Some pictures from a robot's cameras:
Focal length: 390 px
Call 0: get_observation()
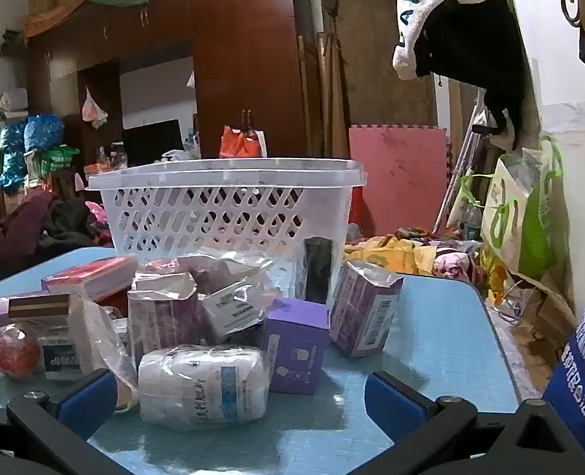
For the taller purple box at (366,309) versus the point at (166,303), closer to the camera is the point at (166,303).
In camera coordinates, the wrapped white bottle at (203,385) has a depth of 0.6 feet.
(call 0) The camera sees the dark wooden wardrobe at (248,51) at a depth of 8.0 feet.
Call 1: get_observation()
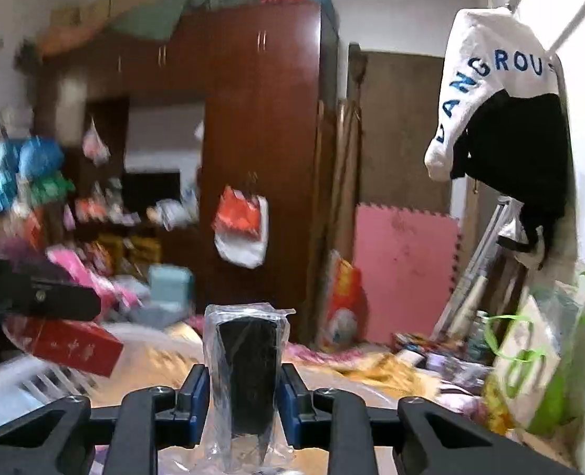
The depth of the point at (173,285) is 8.2 feet.
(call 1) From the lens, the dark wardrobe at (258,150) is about 7.9 feet away.
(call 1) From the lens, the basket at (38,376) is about 0.8 feet away.
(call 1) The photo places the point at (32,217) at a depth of 8.3 feet.
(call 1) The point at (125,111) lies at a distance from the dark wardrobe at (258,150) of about 5.3 feet.
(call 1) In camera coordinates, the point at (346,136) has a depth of 8.7 feet.
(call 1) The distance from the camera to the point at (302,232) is 7.8 feet.
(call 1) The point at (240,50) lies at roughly 7.9 feet from the camera.
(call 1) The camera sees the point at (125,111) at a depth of 10.5 feet.
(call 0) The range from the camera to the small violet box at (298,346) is 0.7 feet.
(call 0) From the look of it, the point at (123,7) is 8.4 feet from the camera.
